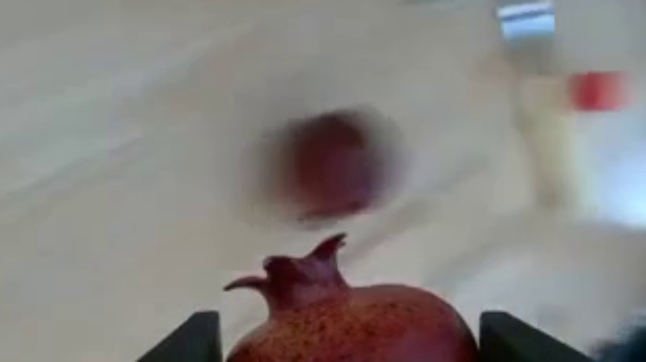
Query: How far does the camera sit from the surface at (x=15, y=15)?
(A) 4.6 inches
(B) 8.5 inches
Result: B
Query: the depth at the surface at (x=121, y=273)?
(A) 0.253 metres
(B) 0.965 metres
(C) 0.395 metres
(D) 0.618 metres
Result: A
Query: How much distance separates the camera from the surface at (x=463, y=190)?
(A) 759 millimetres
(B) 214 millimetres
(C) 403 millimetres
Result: C
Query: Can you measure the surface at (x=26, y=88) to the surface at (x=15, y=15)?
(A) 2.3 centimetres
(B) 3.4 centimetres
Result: A
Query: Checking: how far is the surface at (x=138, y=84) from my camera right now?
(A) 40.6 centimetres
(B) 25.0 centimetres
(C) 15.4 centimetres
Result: B
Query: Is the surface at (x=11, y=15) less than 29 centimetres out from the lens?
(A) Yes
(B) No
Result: A
